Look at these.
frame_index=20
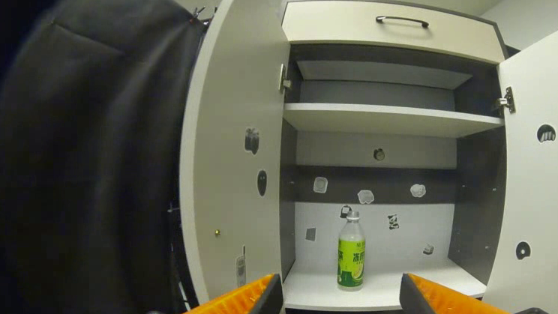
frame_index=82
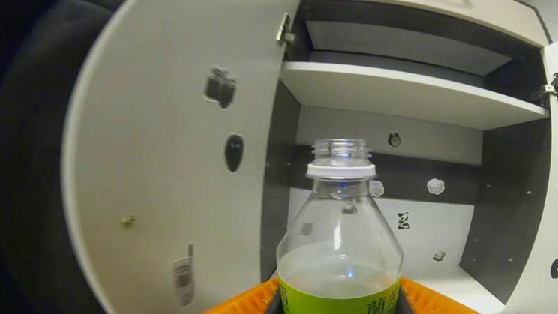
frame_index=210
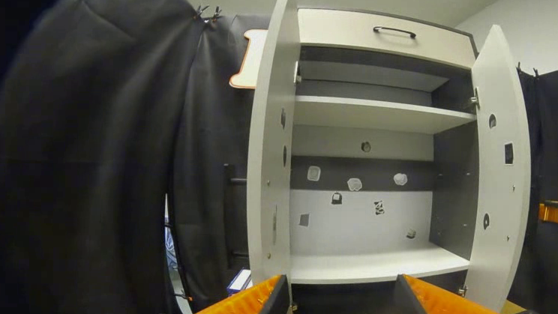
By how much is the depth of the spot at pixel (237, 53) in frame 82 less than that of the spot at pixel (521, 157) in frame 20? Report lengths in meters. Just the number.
0.061
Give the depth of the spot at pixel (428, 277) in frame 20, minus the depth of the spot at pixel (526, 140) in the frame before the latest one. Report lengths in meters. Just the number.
0.181
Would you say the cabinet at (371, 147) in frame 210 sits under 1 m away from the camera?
yes
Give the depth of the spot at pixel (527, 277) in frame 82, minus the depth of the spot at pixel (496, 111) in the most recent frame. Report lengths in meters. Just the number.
-0.172
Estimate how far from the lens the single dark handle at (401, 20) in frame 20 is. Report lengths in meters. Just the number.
0.389
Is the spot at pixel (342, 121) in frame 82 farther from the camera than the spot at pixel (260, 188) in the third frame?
yes
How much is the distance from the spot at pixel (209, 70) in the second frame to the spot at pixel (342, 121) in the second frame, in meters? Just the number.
0.429
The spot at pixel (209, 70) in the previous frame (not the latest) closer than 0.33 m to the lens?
yes
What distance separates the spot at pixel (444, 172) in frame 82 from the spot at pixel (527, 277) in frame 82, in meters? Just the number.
0.357
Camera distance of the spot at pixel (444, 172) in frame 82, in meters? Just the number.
0.477
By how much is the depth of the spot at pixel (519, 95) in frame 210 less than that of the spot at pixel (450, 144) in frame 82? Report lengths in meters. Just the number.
0.209
